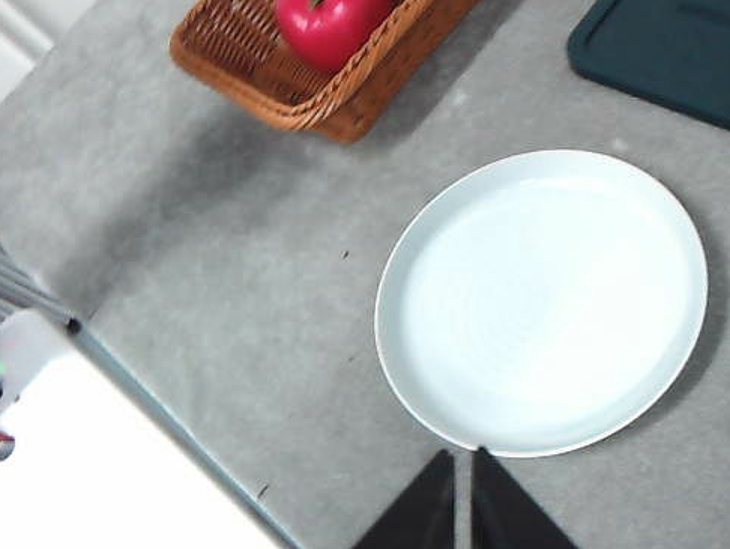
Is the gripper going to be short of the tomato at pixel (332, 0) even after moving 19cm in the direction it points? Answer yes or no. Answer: Yes
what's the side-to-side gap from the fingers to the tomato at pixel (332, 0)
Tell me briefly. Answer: 8.8cm left or so.
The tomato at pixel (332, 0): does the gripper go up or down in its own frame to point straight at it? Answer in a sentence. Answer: Go up.
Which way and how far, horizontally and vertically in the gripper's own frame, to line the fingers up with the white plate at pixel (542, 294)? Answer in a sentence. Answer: Go 4.7cm right and 5.9cm down.
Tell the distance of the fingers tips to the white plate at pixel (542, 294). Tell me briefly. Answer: 26.5cm from the fingertips.
